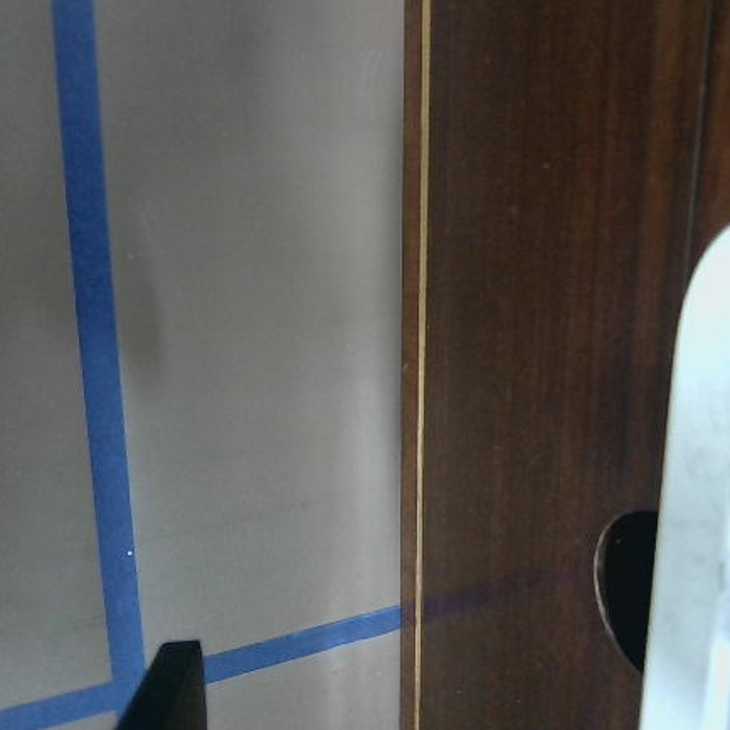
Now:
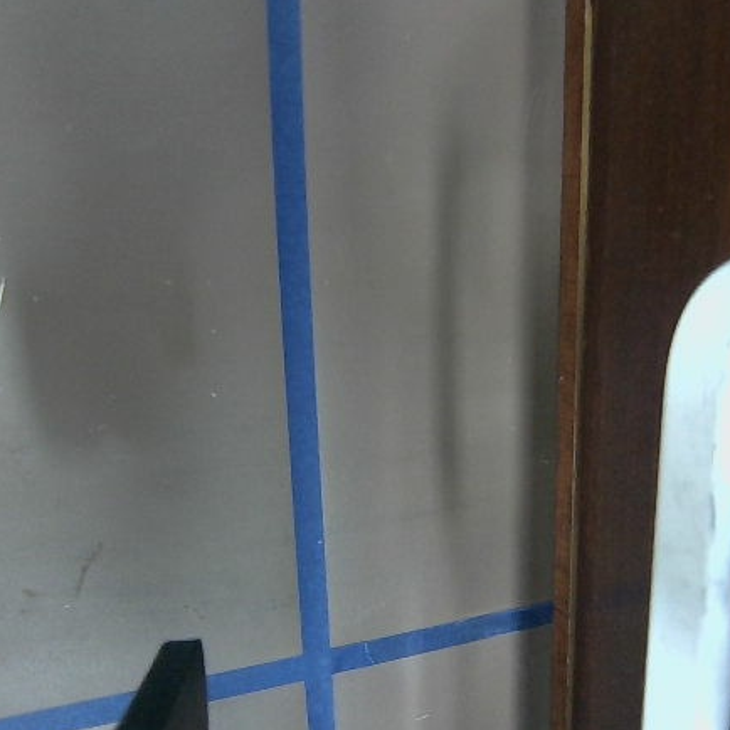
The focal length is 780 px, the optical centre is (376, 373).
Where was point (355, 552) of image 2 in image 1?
[173, 563]
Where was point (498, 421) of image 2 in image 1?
[337, 413]
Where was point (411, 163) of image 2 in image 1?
[230, 122]
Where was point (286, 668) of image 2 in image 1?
[93, 697]
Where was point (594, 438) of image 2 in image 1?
[437, 431]
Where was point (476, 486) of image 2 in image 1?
[313, 486]
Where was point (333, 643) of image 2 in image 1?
hidden
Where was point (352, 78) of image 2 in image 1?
[156, 18]
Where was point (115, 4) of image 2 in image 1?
out of view
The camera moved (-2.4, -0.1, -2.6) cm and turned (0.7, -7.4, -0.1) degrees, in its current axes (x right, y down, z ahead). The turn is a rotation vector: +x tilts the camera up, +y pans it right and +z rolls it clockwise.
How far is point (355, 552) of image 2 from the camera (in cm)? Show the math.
In image 1: (173, 563)
Lens distortion: small
Corrected for the turn = (173, 563) rotated by (-0.7, 7.4, 0.1) degrees = (277, 568)
Disparity in x = 277 - 355 = -78 px
Pixels from centre = 277 - 376 = -99 px
Depth = (focal length * move right - pixels from centre * move ahead) / disparity = (780 * (-2.4) - (-99) * (-2.6)) / (-78) = (-1872 - 257.4) / (-78) = -2129.4 / (-78) = 27.3 cm
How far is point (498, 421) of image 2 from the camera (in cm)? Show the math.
In image 1: (337, 413)
Lens distortion: small
Corrected for the turn = (337, 413) rotated by (-0.7, 7.4, 0.1) degrees = (438, 423)
Disparity in x = 438 - 498 = -60 px
Pixels from centre = 438 - 376 = 62 px
Depth = (focal length * move right - pixels from centre * move ahead) / disparity = (780 * (-2.4) - 62 * (-2.6)) / (-60) = (-1872 - (-161.2)) / (-60) = -1710.8 / (-60) = 28.5 cm
